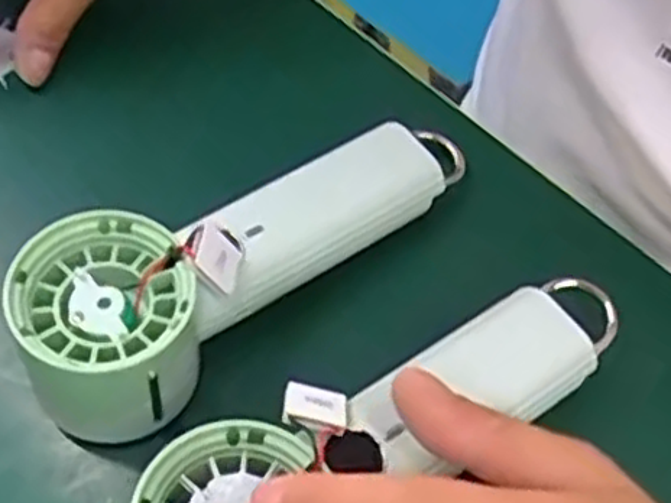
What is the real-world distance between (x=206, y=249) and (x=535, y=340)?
12.4 centimetres

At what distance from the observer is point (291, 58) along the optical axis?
16.92 inches

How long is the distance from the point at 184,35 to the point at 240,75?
0.033 metres

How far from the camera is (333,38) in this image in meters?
0.428

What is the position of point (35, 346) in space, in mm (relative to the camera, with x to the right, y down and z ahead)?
(-97, 31, 289)

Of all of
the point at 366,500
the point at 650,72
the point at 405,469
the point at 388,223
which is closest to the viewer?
the point at 366,500

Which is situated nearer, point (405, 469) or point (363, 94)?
point (405, 469)

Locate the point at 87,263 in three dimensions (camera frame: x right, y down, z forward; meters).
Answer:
(-0.088, 0.004, 0.318)

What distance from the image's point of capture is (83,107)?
1.401ft

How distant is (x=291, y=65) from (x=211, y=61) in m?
0.038

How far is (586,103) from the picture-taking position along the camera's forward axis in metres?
0.391

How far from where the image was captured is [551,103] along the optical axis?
400mm

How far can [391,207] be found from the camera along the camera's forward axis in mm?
362

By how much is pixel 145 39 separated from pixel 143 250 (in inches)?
5.85

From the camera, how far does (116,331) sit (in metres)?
0.304

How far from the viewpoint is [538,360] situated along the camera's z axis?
0.328 metres

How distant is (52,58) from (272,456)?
9.18 inches

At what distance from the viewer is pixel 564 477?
9.82 inches

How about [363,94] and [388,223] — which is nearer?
[388,223]

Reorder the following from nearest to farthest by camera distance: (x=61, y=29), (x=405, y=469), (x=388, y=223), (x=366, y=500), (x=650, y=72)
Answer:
(x=366, y=500)
(x=405, y=469)
(x=650, y=72)
(x=388, y=223)
(x=61, y=29)

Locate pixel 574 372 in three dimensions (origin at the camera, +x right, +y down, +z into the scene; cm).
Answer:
(8.6, 4.3, 32.9)

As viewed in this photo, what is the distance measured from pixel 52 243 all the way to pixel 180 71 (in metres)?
0.148

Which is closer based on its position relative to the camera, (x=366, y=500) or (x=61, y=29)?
(x=366, y=500)
